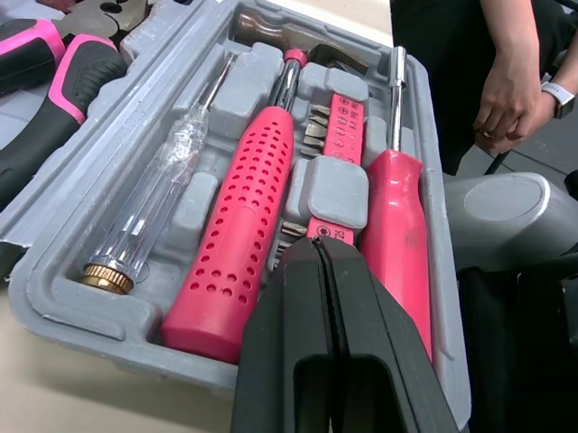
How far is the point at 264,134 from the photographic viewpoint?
0.435ft

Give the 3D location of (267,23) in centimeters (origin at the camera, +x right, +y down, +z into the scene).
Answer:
(-1.0, -11.0, 19.5)

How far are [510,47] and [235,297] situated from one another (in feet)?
2.21

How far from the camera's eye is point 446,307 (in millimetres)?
109

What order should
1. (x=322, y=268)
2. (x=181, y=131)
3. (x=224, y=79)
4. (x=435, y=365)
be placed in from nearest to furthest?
(x=322, y=268), (x=435, y=365), (x=181, y=131), (x=224, y=79)

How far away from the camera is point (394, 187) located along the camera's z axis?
130 millimetres

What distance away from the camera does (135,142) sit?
0.11m

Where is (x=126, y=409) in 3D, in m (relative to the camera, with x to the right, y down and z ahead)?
(-0.040, 0.048, 0.089)

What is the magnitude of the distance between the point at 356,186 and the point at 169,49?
96 mm

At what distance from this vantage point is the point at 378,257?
0.11m

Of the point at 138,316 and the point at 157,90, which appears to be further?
the point at 157,90

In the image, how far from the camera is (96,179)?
10.2cm

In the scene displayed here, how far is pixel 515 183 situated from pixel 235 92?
0.27 meters

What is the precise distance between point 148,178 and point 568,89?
0.75m

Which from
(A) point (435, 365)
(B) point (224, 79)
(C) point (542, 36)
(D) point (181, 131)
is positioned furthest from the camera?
(C) point (542, 36)

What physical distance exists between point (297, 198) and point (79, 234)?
68 mm

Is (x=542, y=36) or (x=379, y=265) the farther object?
(x=542, y=36)

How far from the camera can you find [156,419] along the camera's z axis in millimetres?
89

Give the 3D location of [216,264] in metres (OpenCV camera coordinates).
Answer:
(-0.019, 0.012, 0.098)

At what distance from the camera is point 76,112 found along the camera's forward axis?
0.386 feet

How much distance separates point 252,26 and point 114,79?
0.09 meters

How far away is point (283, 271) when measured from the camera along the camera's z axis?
75mm

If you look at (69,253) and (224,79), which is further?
(224,79)
